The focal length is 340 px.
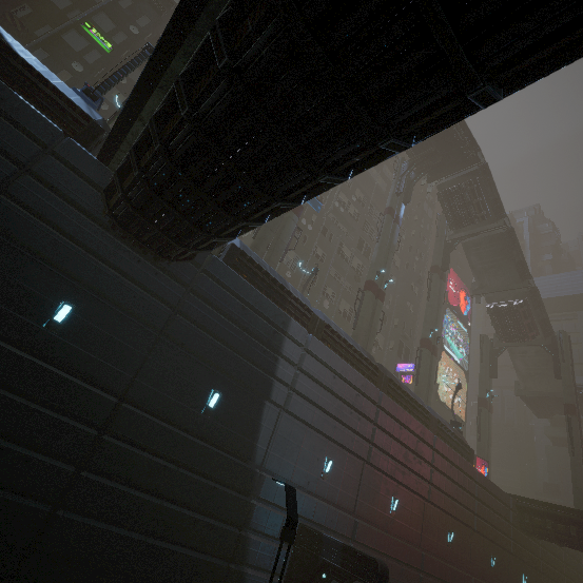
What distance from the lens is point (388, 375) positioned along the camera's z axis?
20.6 m

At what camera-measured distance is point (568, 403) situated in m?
33.9

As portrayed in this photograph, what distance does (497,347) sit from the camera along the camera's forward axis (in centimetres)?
4181

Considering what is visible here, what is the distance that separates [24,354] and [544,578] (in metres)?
40.4

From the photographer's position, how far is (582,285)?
60.5 metres

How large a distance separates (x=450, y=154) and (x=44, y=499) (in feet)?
126

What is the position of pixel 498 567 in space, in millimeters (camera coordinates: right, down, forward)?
(13805, 18496, 24447)

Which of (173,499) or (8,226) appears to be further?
(173,499)

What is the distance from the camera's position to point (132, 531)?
9.73 metres

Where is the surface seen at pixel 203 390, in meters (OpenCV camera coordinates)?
(-3.13, 3.49, 12.01)

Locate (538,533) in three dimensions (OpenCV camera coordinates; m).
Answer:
(18.03, 17.73, 26.75)

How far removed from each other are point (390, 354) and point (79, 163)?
3534 centimetres

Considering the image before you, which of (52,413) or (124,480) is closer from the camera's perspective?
(52,413)

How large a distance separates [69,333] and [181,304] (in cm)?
354

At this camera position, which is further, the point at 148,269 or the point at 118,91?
the point at 118,91

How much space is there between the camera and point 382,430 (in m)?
18.5

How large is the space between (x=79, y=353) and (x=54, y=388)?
3.57 feet

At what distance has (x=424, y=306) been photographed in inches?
2045

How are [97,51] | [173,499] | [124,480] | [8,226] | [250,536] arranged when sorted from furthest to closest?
1. [97,51]
2. [250,536]
3. [173,499]
4. [124,480]
5. [8,226]

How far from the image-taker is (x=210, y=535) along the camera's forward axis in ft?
36.5

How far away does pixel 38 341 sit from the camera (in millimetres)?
8930

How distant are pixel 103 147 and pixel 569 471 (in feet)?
211

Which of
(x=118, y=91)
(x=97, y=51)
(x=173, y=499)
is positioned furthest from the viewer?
(x=118, y=91)
